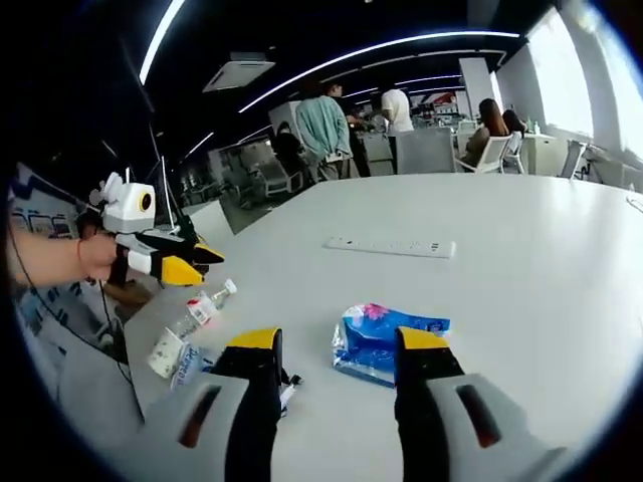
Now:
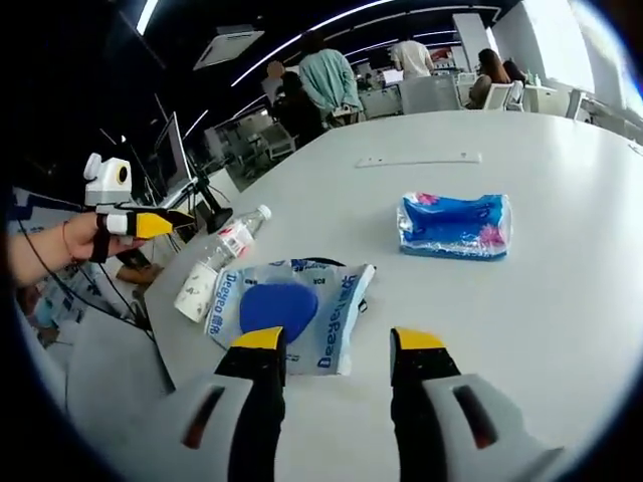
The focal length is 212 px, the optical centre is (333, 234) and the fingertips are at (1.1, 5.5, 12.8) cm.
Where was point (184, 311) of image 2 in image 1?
[154, 369]
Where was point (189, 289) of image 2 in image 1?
[159, 352]
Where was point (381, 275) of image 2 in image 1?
[310, 386]
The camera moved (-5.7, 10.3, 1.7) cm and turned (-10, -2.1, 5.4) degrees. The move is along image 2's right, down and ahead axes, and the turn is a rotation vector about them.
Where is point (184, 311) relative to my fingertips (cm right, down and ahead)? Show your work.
Match in image 1: (154, 369)
Lens distortion: too large to triangulate
Estimated depth ~ 23.0 cm
Right of the camera ~ -21.0 cm
Down from the camera ~ 10.9 cm
Offset = (right, down, depth) - fingertips = (-21.0, 10.9, 23.0) - (1.1, 5.5, 12.8) = (-22.1, 5.4, 10.2) cm
Between the fingers? no
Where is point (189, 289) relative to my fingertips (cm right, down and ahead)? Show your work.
Match in image 1: (159, 352)
Lens distortion: too large to triangulate
Estimated depth ~ 24.6 cm
Right of the camera ~ -20.7 cm
Down from the camera ~ 7.9 cm
Offset = (right, down, depth) - fingertips = (-20.7, 7.9, 24.6) - (1.1, 5.5, 12.8) = (-21.8, 2.4, 11.8) cm
Between the fingers? no
